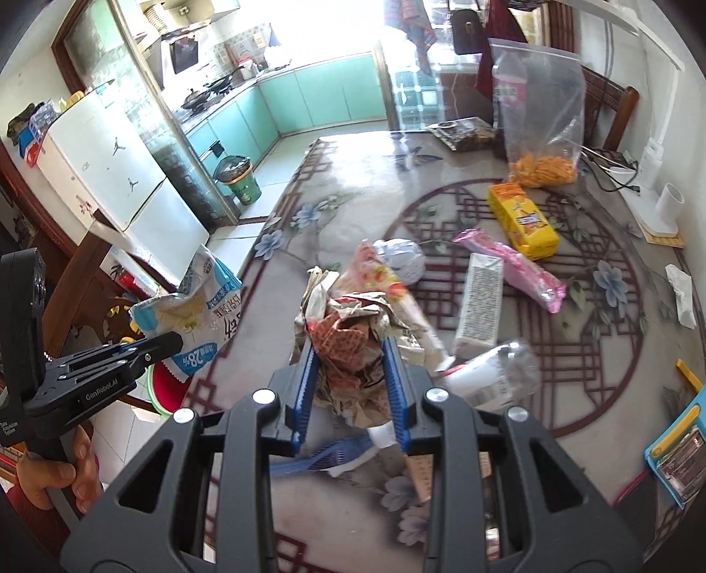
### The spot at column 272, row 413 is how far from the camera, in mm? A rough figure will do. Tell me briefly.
The camera is 70 millimeters from the spot at column 272, row 413.

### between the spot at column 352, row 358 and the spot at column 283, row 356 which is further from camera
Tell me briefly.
I'd go with the spot at column 283, row 356.

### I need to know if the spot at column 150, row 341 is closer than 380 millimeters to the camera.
yes

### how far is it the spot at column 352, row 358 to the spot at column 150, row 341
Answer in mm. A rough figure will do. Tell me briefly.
Estimated: 167 millimeters.

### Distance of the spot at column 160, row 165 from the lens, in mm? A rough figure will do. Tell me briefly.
Around 1498 millimeters.

